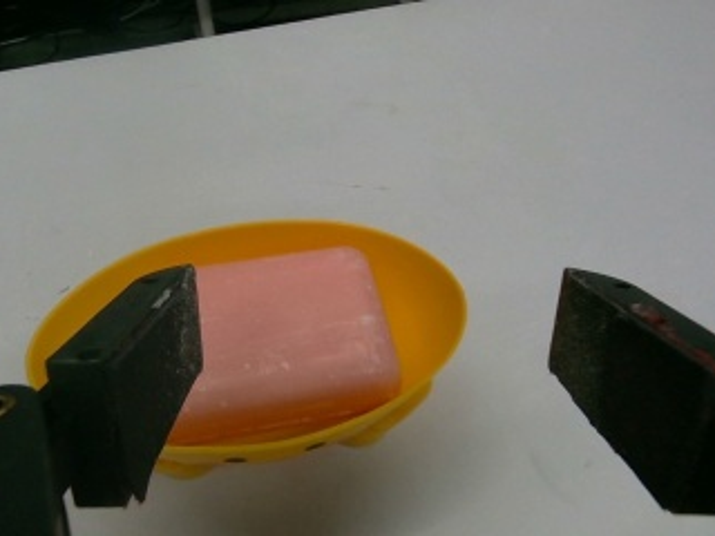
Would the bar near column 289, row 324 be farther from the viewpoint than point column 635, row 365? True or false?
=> True
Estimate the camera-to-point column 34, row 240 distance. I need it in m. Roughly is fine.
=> 0.22 metres
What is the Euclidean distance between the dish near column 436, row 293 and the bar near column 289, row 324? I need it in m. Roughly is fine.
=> 0.05 metres
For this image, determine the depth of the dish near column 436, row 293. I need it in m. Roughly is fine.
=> 0.16 metres
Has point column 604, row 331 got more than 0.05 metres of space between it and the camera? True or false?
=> True
